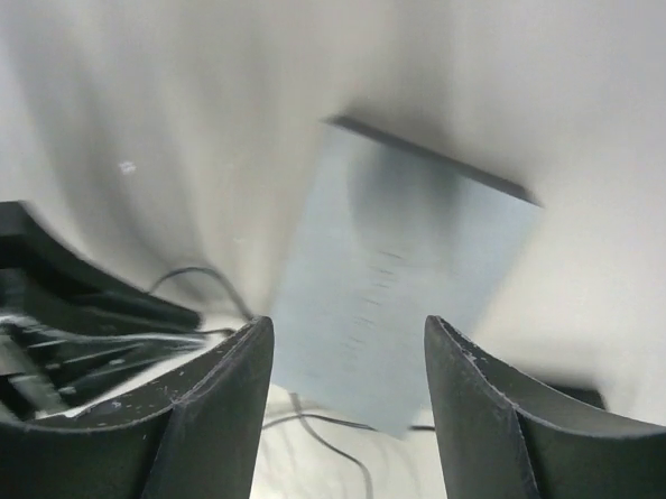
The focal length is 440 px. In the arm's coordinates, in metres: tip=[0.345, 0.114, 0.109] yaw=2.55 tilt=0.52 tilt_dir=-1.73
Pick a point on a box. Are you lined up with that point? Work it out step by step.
Box: pixel (404, 283)
Where the gripper would land: (383, 250)
Error right in the picture ~ 0.011 m
Error up in the picture ~ -0.017 m
Picture right, in the arm's axes = (cos(yaw), sin(yaw)) = (cos(2.55), sin(2.55)) = (-0.830, 0.558)
Picture up, in the arm's axes = (-sin(yaw), cos(yaw)) = (-0.558, -0.830)
Move = error right * picture right + error up * picture up = 0.011 * (-0.830, 0.558) + (-0.017) * (-0.558, -0.830) = (0.000, 0.020) m
Goal = tip + move = (0.345, 0.114) + (0.000, 0.020) = (0.345, 0.134) m
Distance to move = sqrt(0.000**2 + 0.020**2) = 0.02000 m
Lined up (within 0.02 m)? 0.02000 >= 0.02, so no
